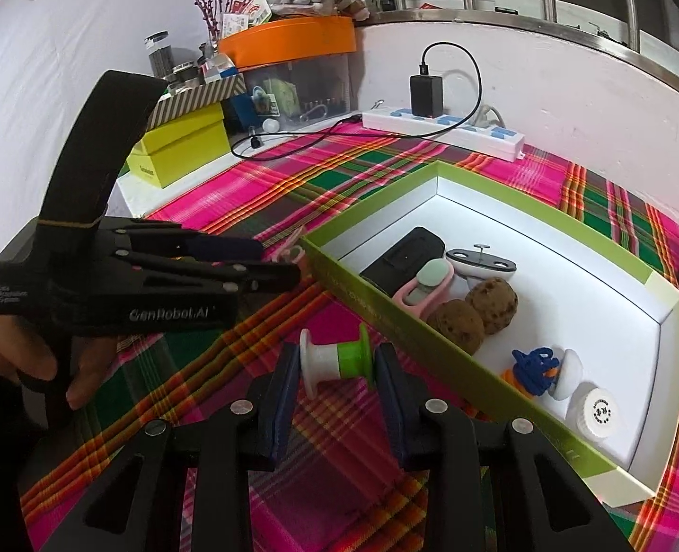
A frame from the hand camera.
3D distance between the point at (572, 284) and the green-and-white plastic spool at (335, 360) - 173 millimetres
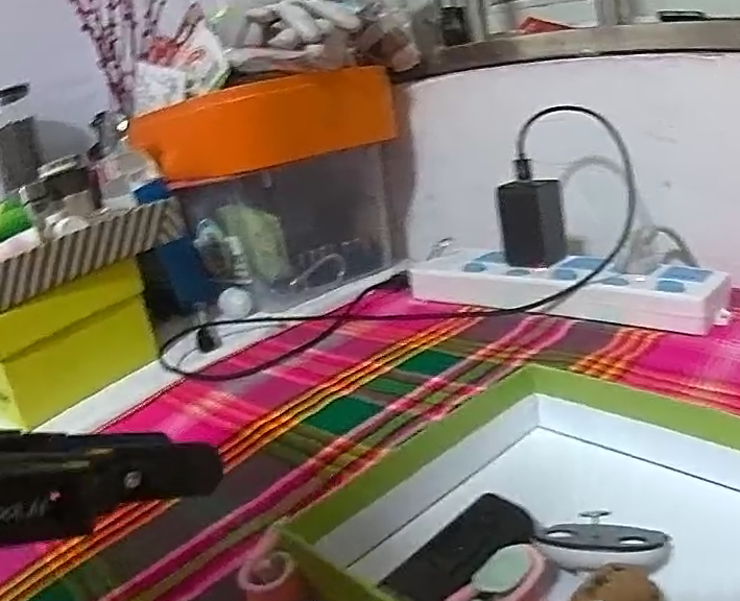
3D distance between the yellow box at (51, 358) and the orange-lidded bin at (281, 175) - 256 millimetres
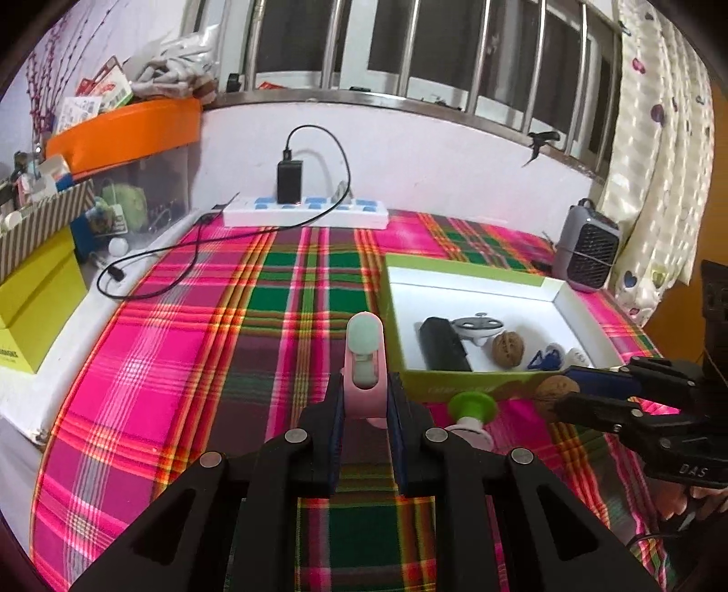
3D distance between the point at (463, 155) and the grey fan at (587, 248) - 291 millimetres
